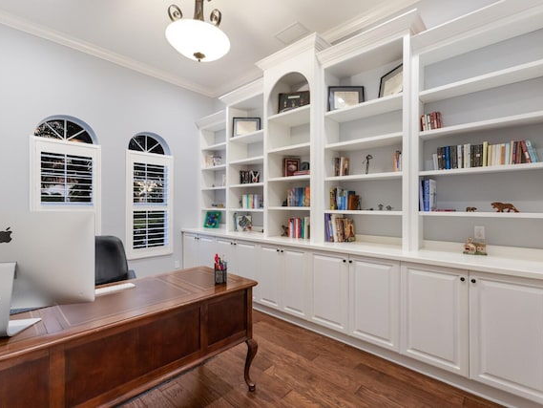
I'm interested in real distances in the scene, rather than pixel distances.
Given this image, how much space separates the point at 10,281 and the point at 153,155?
3261 millimetres

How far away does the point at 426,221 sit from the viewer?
7.94 ft

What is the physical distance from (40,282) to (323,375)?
1.89 m

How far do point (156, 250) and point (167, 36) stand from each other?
2.97m

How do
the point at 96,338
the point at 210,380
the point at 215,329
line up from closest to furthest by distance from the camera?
the point at 96,338 < the point at 215,329 < the point at 210,380

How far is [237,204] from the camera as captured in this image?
4.14 meters

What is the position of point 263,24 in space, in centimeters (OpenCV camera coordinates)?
(-8, -201, 298)

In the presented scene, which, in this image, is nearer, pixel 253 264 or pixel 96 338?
pixel 96 338

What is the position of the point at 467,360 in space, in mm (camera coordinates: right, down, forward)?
(1341, 1070, 1748)

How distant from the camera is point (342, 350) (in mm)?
2352

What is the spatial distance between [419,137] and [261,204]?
87.3 inches

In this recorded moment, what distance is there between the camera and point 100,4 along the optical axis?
110 inches

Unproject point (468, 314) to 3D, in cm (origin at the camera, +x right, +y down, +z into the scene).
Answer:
(135, 76, 175)

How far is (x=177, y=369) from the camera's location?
4.84 feet

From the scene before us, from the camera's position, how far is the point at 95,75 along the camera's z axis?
11.8 feet

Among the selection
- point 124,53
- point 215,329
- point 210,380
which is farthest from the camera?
point 124,53

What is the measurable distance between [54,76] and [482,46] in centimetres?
447

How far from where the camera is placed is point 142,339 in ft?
4.50

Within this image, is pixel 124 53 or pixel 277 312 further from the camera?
pixel 124 53

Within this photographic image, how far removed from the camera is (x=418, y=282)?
6.44 ft

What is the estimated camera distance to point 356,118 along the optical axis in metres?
2.92

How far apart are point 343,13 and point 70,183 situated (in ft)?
12.3

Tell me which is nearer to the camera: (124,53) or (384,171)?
(384,171)
